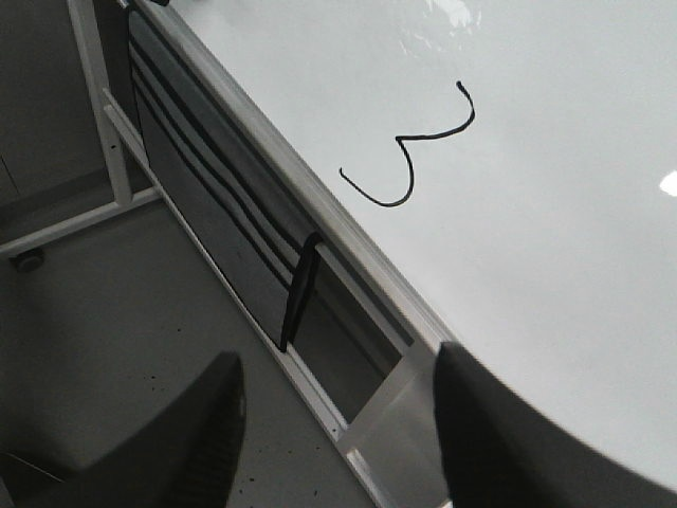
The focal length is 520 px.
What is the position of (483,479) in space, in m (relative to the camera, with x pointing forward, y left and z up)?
(0.085, -0.023, -0.039)

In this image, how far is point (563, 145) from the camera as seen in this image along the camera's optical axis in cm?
29.5

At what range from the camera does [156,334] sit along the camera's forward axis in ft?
3.734

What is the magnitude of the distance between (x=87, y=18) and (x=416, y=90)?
66.3 cm

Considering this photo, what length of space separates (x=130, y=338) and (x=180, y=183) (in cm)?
53.2

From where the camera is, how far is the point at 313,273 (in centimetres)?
55.2

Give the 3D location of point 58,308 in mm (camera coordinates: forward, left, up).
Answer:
(1132, 615, -142)

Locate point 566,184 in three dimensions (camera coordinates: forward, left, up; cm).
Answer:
(29.5, -12.7, 3.3)

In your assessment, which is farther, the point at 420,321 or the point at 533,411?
the point at 420,321

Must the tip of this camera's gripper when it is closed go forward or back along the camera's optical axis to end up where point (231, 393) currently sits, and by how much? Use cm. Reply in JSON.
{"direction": "back", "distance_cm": 2.1}

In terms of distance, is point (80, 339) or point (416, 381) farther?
point (80, 339)

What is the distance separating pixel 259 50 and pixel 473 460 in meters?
0.389

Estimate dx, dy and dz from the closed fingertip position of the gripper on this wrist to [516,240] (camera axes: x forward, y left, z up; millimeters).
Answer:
(196, -104, 33)

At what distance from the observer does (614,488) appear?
63mm

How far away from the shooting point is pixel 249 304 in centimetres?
73.2

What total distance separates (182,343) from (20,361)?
1.023 feet

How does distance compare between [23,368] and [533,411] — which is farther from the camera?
[23,368]

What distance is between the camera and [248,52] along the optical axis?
1.389 ft

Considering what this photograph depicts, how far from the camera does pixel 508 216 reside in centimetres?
31.5

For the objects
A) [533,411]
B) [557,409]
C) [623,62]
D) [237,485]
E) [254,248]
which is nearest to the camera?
[533,411]

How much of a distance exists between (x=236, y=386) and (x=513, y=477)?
0.052m

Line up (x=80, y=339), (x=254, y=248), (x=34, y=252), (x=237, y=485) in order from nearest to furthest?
(x=254, y=248) < (x=237, y=485) < (x=80, y=339) < (x=34, y=252)

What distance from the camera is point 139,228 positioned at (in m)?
1.264

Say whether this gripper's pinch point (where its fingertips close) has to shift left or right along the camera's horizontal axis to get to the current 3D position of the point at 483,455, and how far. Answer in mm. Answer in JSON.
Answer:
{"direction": "right", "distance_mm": 22}

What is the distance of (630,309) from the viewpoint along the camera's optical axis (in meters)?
0.281

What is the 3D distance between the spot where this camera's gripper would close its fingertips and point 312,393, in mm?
619

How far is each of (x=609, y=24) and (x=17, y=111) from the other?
3.326 ft
